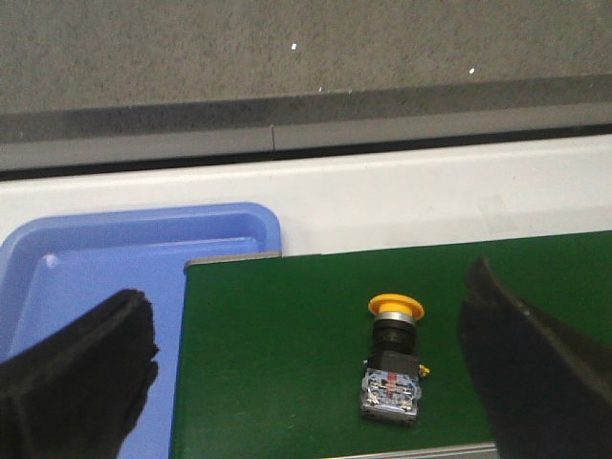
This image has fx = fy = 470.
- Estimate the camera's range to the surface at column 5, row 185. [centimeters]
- It's roughly 52.1 centimeters from the lens.
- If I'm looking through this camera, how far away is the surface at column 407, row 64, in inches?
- It's 19.4 inches away.
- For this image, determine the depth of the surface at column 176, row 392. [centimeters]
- About 32.2 centimeters from the camera.
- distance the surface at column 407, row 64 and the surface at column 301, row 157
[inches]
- About 6.0 inches, straight-line.
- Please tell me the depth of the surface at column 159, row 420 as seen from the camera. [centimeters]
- About 36.8 centimeters.
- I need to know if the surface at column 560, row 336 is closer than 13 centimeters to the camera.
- yes
